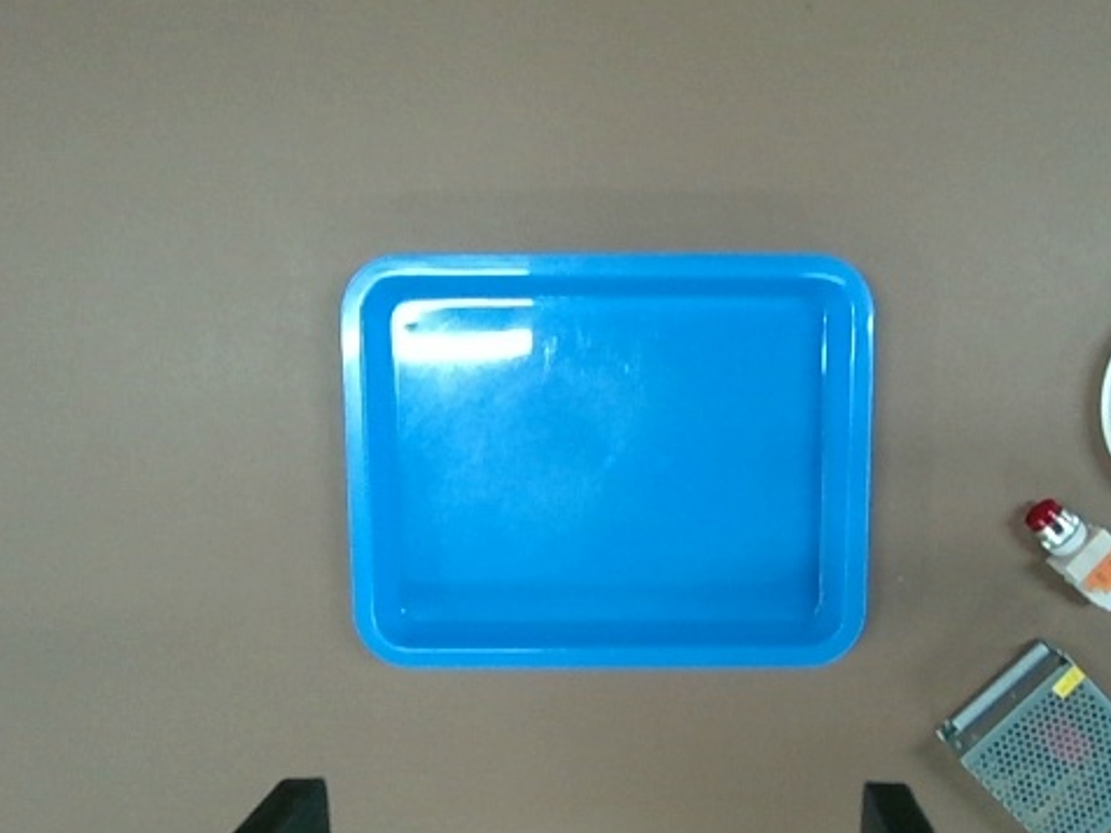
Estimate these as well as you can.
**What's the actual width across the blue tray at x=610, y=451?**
I'd say 333 mm.

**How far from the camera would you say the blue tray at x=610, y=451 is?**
I'd say 605 mm.

